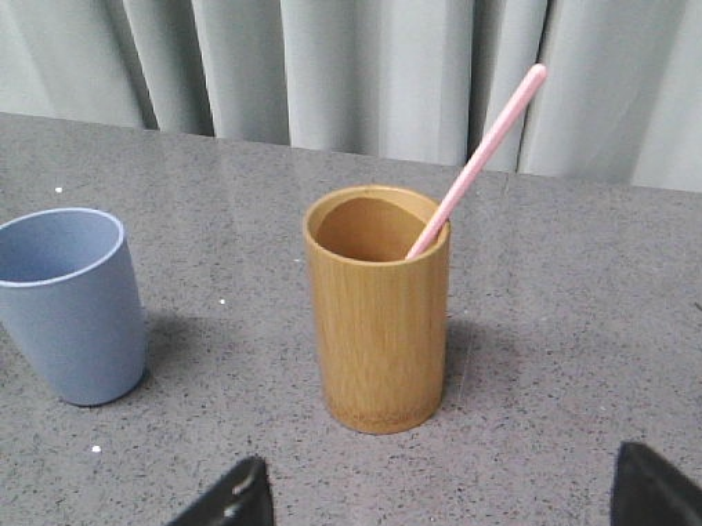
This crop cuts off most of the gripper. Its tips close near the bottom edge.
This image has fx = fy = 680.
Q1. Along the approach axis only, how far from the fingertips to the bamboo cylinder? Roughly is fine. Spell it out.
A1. nine inches

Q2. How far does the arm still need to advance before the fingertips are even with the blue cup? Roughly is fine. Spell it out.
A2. ten inches

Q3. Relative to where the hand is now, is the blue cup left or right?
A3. left

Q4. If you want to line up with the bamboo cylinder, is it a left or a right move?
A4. left

